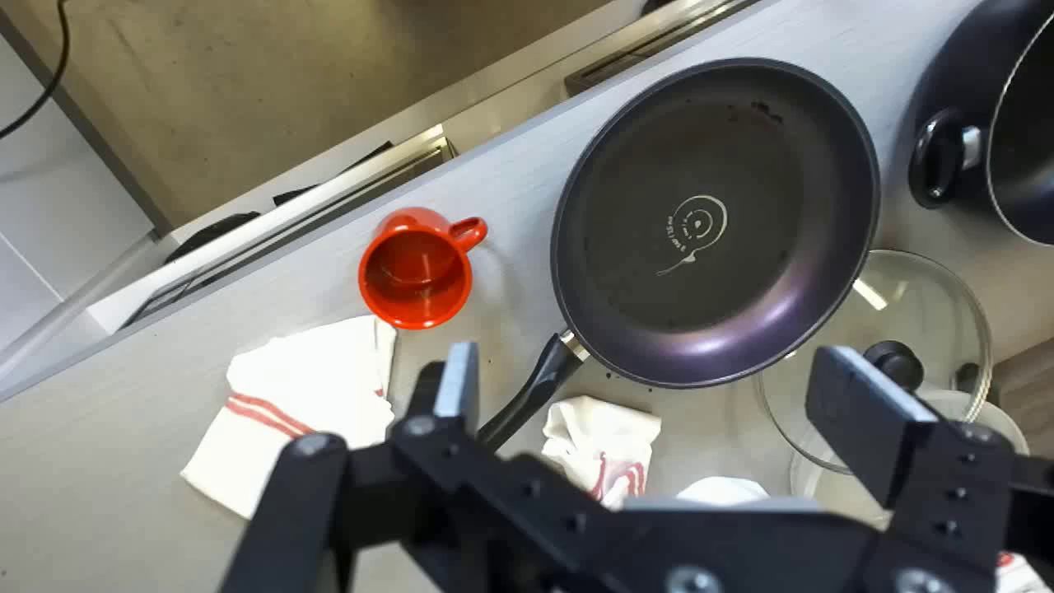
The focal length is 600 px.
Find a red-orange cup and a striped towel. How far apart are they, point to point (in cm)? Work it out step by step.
Red-orange cup: at (416, 277), depth ≈ 58.2 cm
Striped towel: at (304, 371), depth ≈ 59.4 cm
Gap across the image ≈ 14.5 cm
Depth gap = 59.4 − 58.2 = 1.2 cm
Distance = √(gap across the image² + depth gap²) = √(14.5² + 1.2²) = 14.5 cm
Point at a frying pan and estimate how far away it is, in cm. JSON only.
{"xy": [699, 165], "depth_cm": 58.3}
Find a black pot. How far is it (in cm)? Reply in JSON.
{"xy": [963, 73], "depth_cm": 52.9}
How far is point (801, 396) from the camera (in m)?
0.699
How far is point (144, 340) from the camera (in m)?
0.578
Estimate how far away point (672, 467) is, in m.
0.714
